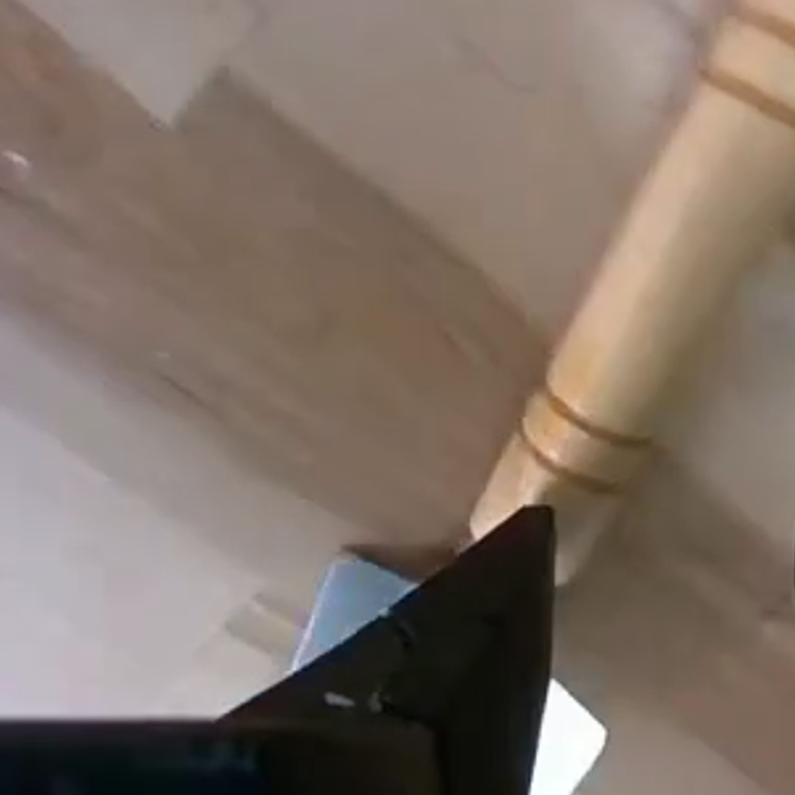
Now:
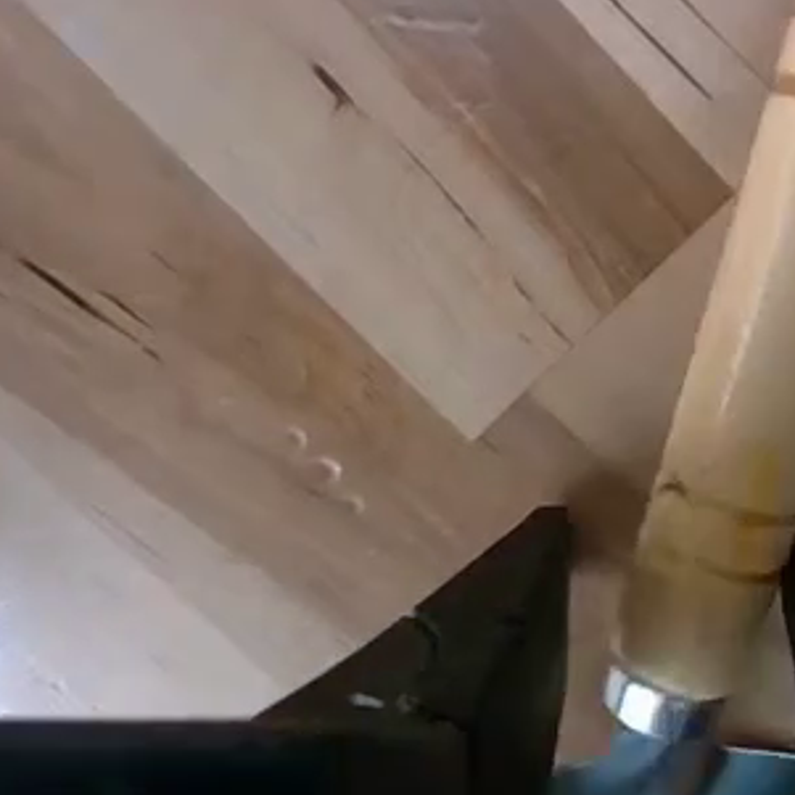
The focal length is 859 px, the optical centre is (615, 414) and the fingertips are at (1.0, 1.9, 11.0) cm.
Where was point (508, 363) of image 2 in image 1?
[195, 25]
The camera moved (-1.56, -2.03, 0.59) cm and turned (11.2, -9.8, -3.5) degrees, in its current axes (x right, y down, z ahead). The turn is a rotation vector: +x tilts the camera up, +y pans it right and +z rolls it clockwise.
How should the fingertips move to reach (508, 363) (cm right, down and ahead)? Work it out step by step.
Match in image 1: (195, 25)
Lens distortion: small
Without the rotation = (195, 25) rotated by (-11.2, 9.8, 3.5) degrees = (401, 213)
Shift in y = 213 - 363 = -150 px
Pixels from centre = 213 - 414 = -201 px
Depth = (focal length * move down - pixels from centre * move ahead) / shift = (859 * (-2.03) - (-201) * 0.59) / (-150) = (-1743.77 - (-118.59)) / (-150) = -1625.18 / (-150) = 10.8 cm
Right of the camera = (x - centre x) * depth / focal length = (508 - 615) * 10.8 / 859 = -1.3 cm
Down from the camera = (y - centre y) * depth / focal length = (363 - 414) * 10.8 / 859 = -0.6 cm
Offset = (right, down, depth) - fingertips = (-1.3, -0.6, 10.8) - (1.0, 1.9, 11.0) = (-2.3, -2.5, -0.2) cm
Would closing now pinch that exact spot? no
